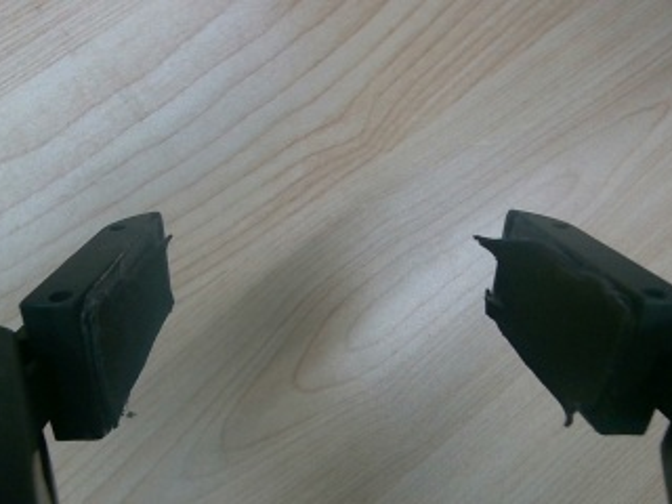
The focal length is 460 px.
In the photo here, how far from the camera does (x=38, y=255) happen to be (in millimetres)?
137

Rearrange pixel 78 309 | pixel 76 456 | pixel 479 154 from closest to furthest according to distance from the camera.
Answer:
pixel 78 309, pixel 76 456, pixel 479 154

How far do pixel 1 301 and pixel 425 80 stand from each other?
15.9 centimetres

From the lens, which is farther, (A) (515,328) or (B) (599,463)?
(B) (599,463)

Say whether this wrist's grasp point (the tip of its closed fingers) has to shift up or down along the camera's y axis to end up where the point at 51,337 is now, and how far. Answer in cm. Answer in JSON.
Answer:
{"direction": "down", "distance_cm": 1.8}

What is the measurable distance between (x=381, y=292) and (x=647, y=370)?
89 mm

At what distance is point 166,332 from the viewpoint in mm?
143

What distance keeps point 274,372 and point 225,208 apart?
5.6cm

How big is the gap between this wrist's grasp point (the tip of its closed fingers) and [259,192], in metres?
0.05

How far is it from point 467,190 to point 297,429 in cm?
10.1

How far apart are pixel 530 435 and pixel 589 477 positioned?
0.03 m

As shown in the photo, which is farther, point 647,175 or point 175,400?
point 647,175

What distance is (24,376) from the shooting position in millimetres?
62

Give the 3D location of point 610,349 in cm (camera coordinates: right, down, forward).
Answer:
(4.4, 1.6, 7.6)

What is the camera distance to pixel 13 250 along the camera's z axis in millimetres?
135

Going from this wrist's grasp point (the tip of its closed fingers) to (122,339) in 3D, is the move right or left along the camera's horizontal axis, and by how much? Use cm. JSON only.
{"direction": "left", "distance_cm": 3.5}

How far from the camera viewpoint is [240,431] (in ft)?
0.48

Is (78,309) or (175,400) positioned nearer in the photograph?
(78,309)

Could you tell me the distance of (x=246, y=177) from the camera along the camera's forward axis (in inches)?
5.93

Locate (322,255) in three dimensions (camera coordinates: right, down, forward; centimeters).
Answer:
(-0.5, 0.1, 15.4)

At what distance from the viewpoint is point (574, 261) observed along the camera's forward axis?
0.09 meters

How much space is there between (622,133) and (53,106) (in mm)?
202

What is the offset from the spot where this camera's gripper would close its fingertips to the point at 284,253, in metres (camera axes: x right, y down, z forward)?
(-0.014, 0.005, 0.044)

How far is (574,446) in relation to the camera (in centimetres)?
16.7

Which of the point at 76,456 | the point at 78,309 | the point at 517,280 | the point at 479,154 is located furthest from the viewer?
the point at 479,154

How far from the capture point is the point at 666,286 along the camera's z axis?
76 millimetres

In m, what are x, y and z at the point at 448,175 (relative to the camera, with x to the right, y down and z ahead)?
(0.039, -0.027, 0.164)
